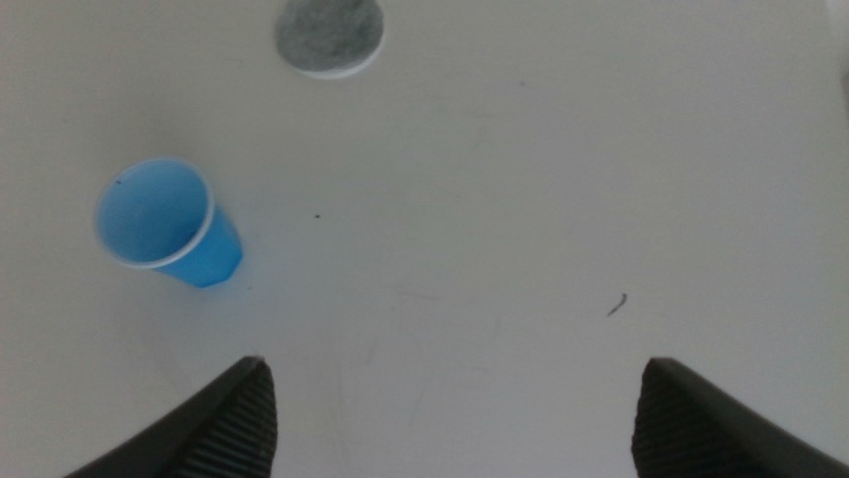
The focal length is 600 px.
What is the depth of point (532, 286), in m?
0.390
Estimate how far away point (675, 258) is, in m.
0.387
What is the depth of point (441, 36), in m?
0.475
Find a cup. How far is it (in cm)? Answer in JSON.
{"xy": [167, 221], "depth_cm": 39.8}
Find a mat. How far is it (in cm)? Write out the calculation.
Location: (329, 33)
Opposite edges: (275, 39), (384, 39)
Size in pixels = 384 - 275 = 109 px
True size ≈ 8.9 cm
Distance = focal length × true size / size in pixels = 600 × 8.9 / 109 = 49.0 cm
